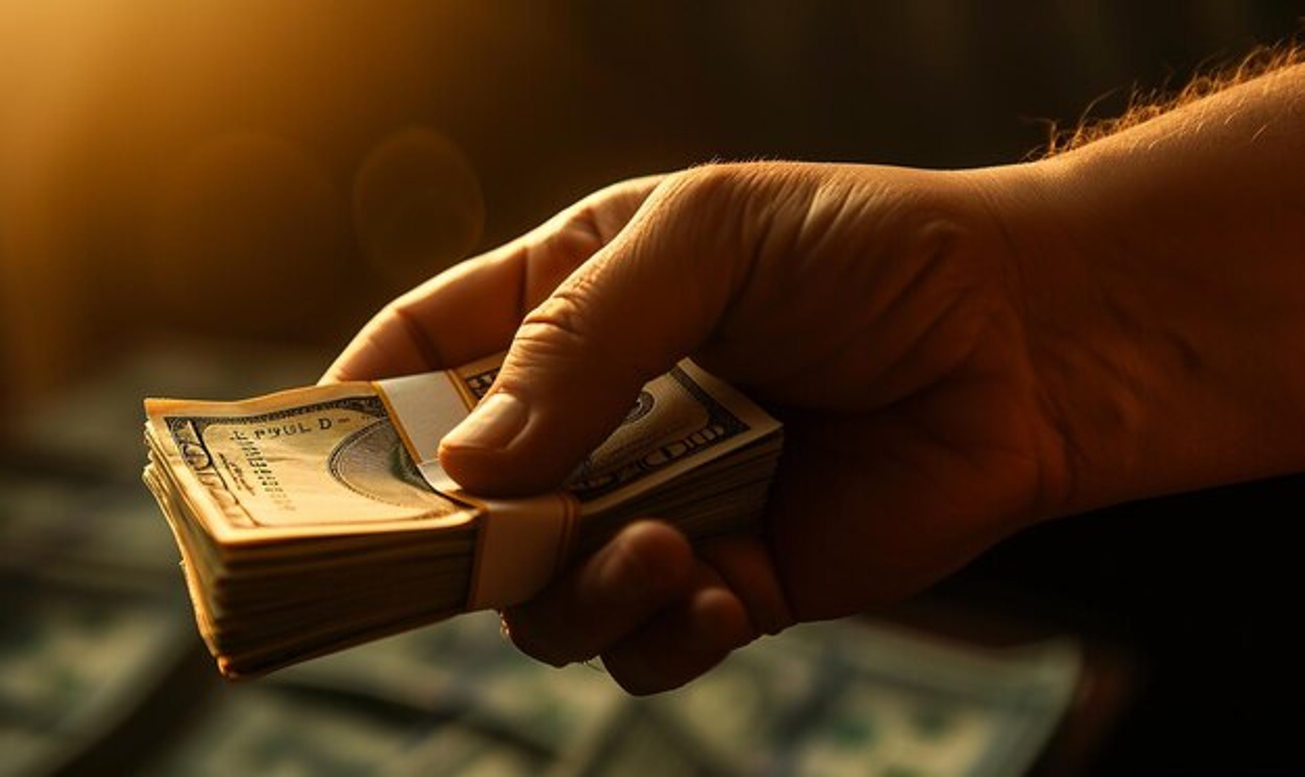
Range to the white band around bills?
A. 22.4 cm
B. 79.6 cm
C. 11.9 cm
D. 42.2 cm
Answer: D.
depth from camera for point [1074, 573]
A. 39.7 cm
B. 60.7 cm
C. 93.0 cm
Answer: B.
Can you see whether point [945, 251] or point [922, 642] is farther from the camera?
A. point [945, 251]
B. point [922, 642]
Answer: B.
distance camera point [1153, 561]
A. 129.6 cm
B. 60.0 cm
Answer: B.
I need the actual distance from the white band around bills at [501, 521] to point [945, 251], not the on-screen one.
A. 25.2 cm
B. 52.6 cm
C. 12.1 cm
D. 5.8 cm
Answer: C.
